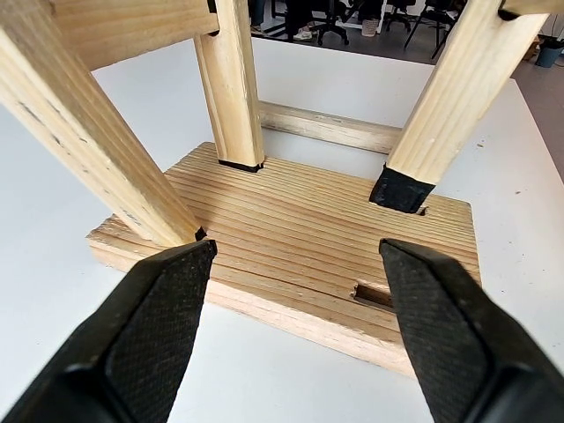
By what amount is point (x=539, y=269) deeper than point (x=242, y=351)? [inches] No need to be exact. 2in
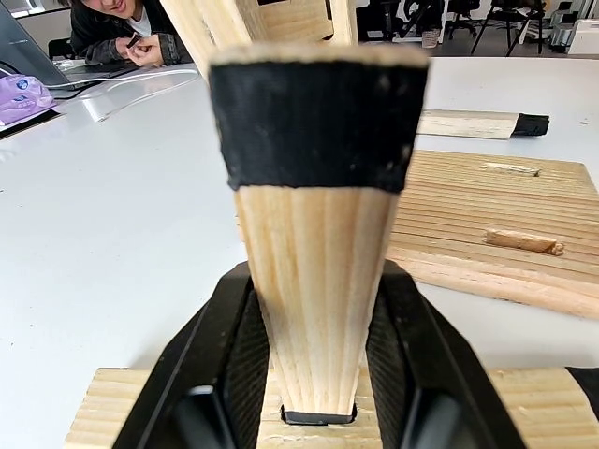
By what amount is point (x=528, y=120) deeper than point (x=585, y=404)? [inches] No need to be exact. 7in
